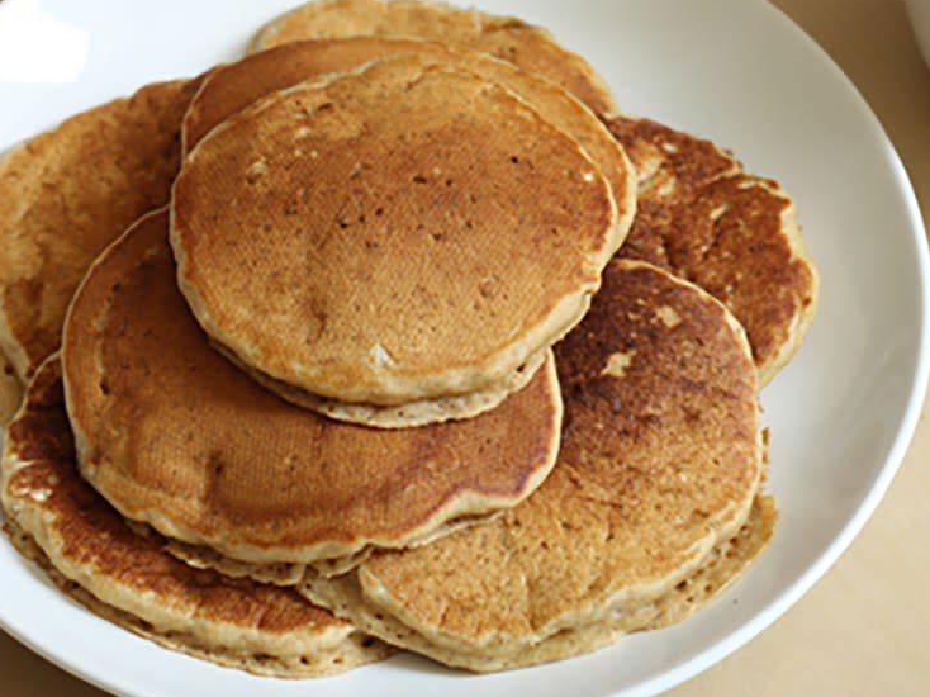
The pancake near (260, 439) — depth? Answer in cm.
about 48.6 cm
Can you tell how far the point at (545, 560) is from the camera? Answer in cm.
about 48.2 cm
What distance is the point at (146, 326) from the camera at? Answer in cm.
about 50.6 cm
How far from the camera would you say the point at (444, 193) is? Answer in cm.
about 50.6 cm
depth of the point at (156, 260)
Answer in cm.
about 51.9 cm
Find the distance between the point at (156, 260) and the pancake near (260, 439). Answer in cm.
about 5.8 cm
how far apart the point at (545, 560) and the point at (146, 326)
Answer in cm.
about 10.7 cm
